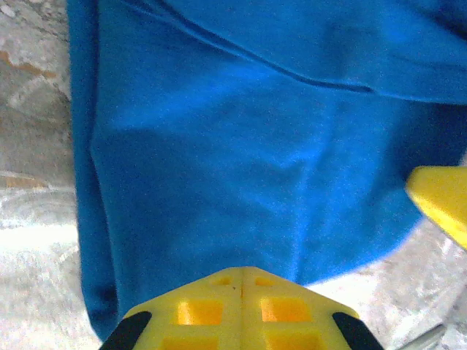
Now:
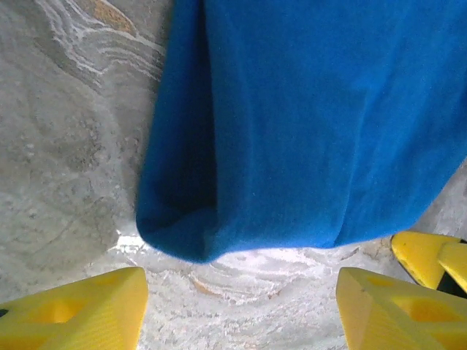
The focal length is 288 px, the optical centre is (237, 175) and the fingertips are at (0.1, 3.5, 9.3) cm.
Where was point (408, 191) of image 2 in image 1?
[375, 228]
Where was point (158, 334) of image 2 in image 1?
out of view
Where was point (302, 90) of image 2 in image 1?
[218, 188]
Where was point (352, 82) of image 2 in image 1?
[283, 163]
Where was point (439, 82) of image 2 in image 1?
[395, 123]
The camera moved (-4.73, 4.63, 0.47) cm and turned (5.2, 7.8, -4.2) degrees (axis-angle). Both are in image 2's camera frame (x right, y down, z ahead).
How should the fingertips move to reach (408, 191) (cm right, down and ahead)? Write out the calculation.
Match in image 1: (375, 228)
Lens distortion: small
Without the rotation = (375, 228) rotated by (-5.2, -7.8, 4.2) degrees = (327, 260)
Parallax in x = 327 - 408 = -81 px
Pixels from centre = 327 - 237 = 90 px
Depth = (focal length * move right - pixels from centre * move ahead) / parallax = (288 * (-4.73) - 90 * 0.47) / (-81) = (-1362.24 - 42.3) / (-81) = -1404.54 / (-81) = 17.3 cm
Right of the camera = (x - centre x) * depth / focal length = (408 - 237) * 17.3 / 288 = 10.3 cm
Down from the camera = (y - centre y) * depth / focal length = (191 - 175) * 17.3 / 288 = 1.0 cm
From the fingertips = (right, down, depth) - fingertips = (10.3, 1.0, 17.3) - (0.1, 3.5, 9.3) = (10.2, -2.5, 8.0) cm
Between the fingers? no
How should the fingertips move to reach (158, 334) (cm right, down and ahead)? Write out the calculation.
Match in image 1: out of view, so can't triangulate
Depth by eye ~ 12.9 cm
Right of the camera = (x - centre x) * depth / focal length = (158 - 237) * 12.9 / 288 = -3.5 cm
Down from the camera = (y - centre y) * depth / focal length = (334 - 175) * 12.9 / 288 = 7.1 cm
From the fingertips = (right, down, depth) - fingertips = (-3.5, 7.1, 12.9) - (0.1, 3.5, 9.3) = (-3.6, 3.6, 3.6) cm
Between the fingers? no
